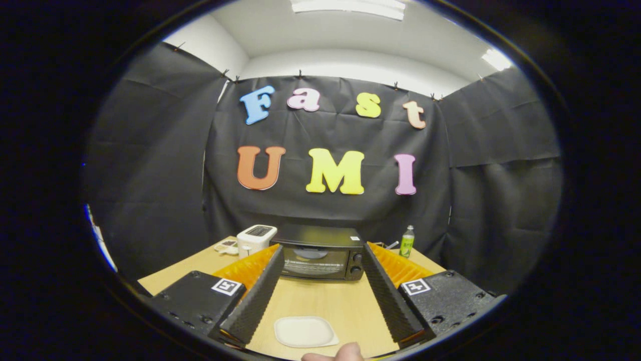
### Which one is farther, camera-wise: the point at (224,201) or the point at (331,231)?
the point at (224,201)

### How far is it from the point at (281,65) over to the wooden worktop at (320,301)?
1.792 m

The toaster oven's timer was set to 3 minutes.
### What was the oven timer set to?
3 minutes

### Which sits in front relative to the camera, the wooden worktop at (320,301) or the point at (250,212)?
the wooden worktop at (320,301)

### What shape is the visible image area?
Round, with black surroundings

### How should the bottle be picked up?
Grip its sides gently, keeping it upright

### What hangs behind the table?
Black curtains or cloth

